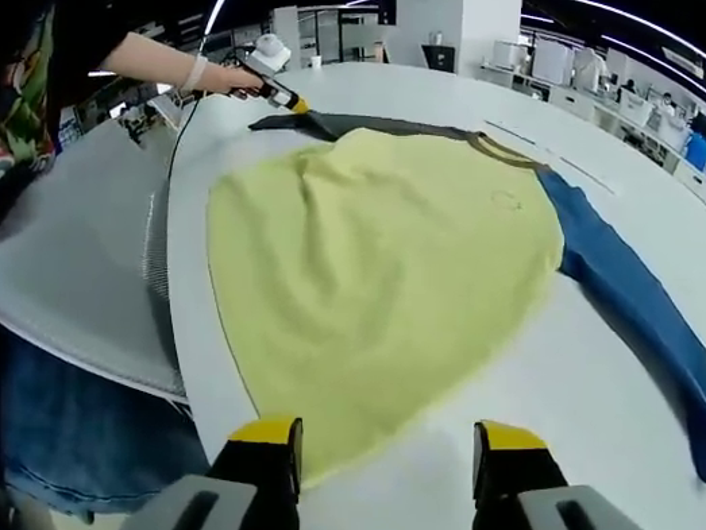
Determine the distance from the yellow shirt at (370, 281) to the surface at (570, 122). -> 0.86 m
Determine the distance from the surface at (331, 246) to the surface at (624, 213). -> 0.39 m
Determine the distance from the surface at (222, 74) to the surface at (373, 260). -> 0.46 m
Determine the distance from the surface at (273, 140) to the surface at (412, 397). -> 0.45 m
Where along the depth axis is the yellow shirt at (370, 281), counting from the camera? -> 0.20 m
